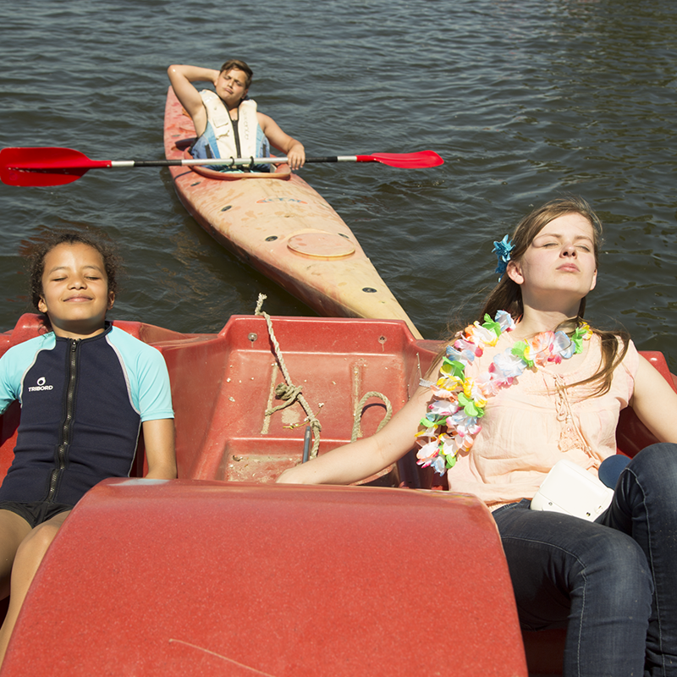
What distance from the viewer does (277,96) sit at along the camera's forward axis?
8.23m

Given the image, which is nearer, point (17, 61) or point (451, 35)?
point (17, 61)

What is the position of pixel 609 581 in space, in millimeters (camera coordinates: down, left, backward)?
(459, -512, -1285)

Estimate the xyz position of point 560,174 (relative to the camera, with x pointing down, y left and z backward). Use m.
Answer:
(-1.59, -2.16, -6.63)

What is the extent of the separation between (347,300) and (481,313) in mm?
1798

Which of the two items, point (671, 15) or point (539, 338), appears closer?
point (539, 338)

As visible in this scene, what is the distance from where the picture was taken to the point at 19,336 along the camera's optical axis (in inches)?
95.3

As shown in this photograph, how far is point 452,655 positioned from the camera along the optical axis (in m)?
0.93

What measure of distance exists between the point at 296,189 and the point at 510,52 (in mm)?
6448

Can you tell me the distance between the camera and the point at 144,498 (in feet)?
3.79

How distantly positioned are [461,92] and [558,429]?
25.1 ft

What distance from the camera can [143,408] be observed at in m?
2.18

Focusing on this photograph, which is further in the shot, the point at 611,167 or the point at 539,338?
the point at 611,167

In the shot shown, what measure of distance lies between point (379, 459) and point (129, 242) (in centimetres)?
406

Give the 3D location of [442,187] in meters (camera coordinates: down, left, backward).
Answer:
(-1.42, -0.97, -6.40)

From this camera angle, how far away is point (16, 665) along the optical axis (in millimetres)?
906

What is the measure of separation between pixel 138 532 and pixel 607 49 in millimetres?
11137

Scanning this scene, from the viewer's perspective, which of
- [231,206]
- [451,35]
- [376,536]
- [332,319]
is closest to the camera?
[376,536]

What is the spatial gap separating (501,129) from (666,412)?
6.25 metres

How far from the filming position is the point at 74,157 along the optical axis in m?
5.39

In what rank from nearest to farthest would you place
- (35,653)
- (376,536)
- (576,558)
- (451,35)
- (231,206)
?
(35,653), (376,536), (576,558), (231,206), (451,35)

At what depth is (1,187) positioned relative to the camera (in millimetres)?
5941

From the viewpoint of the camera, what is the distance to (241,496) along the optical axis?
46.2 inches
